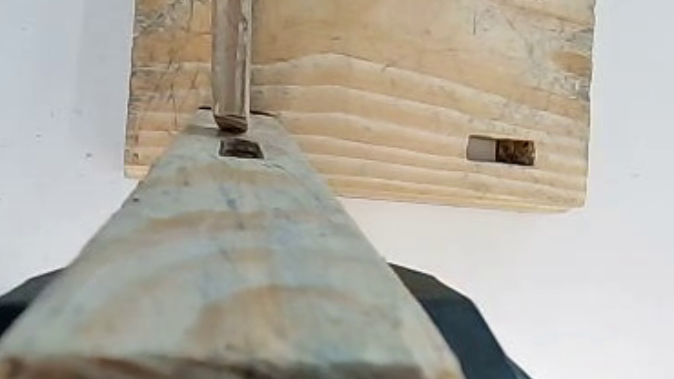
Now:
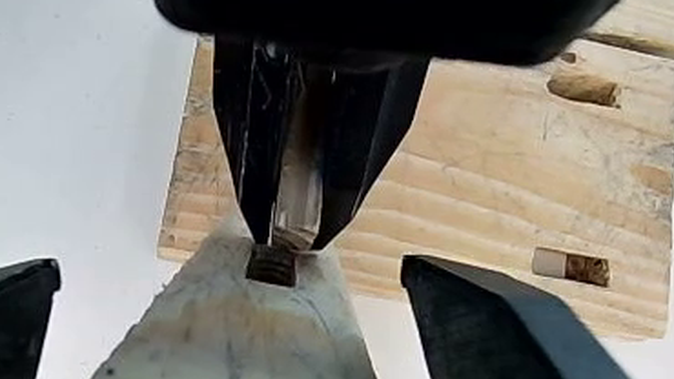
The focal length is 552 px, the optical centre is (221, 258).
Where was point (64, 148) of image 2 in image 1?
out of view
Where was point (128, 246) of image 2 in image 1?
[58, 7]
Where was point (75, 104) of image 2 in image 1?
out of view
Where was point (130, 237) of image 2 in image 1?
out of view
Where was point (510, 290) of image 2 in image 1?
on the gripper
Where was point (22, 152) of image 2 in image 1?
out of view
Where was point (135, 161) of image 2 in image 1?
out of view
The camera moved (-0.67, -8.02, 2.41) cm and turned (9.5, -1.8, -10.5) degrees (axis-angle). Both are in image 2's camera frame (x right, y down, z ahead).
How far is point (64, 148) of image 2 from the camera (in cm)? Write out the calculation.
Match in image 1: out of view, so can't triangulate
Estimated depth ≈ 26.3 cm
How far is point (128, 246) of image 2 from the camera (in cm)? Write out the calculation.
Match in image 1: (58, 7)
Lens distortion: small
Corrected for the turn = (58, 7) rotated by (-9.5, 1.8, 10.5) degrees = (123, 90)
Shift in y = 90 - 246 = -156 px
Pixels from centre = 90 - 258 = -168 px
Depth = (focal length * move down - pixels from centre * move ahead) / shift = (552 * (-8.02) - (-168) * 2.41) / (-156) = (-4427.04 - (-404.88)) / (-156) = -4022.16 / (-156) = 25.8 cm
